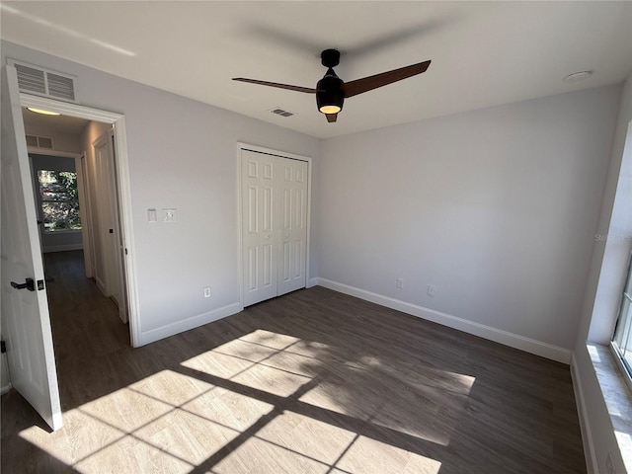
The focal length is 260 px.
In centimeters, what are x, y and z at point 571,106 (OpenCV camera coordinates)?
(230, -118, 233)

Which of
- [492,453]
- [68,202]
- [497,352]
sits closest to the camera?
[492,453]

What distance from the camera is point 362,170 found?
382cm

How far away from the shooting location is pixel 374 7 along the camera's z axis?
1388 millimetres

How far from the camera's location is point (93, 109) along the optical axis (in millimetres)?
2150

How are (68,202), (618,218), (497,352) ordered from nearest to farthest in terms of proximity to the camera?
1. (618,218)
2. (497,352)
3. (68,202)

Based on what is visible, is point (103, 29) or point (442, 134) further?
point (442, 134)

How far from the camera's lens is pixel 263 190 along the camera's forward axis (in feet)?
11.8

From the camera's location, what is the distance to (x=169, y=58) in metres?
1.96

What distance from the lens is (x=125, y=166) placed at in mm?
2371

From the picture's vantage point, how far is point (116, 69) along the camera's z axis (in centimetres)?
215

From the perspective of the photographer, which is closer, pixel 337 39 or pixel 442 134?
pixel 337 39

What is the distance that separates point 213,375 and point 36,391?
113 cm

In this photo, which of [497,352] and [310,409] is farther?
[497,352]

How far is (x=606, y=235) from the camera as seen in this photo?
76.7 inches

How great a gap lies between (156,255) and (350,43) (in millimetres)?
2549

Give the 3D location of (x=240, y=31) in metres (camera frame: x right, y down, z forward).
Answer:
(-0.48, -1.30, 1.63)

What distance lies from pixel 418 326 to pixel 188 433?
8.49ft

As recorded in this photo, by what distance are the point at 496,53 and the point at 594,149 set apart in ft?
4.58

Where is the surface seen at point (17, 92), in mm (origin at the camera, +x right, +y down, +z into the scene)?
(-1645, -797, 1420)

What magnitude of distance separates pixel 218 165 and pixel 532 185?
3.34 meters

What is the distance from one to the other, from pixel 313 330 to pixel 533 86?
10.4ft

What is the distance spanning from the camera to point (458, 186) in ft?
9.84
